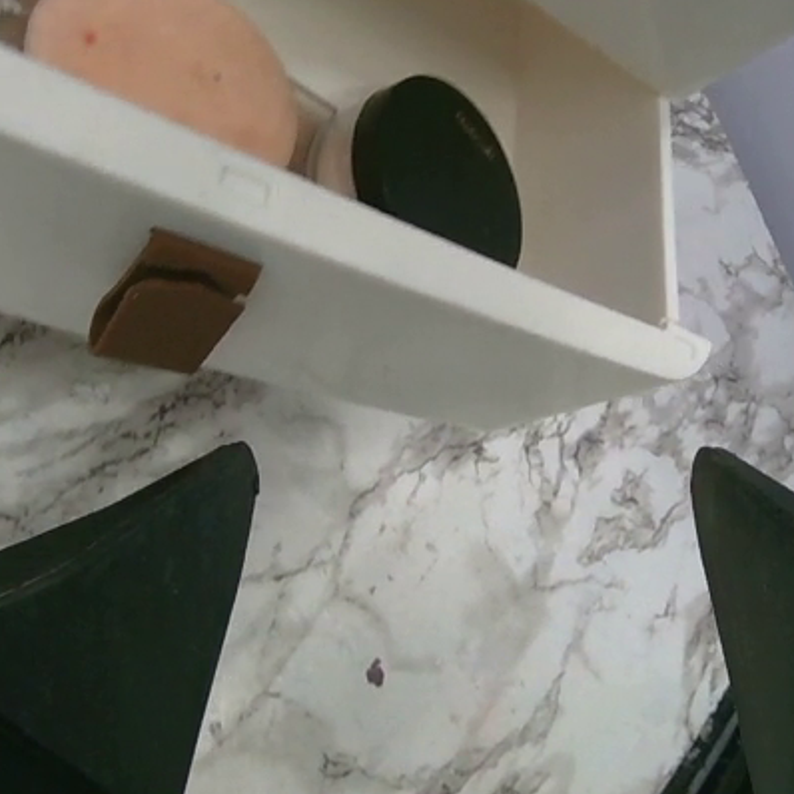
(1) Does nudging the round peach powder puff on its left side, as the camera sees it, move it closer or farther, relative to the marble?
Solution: Closer.
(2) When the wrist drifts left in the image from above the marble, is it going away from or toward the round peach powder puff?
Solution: Toward.
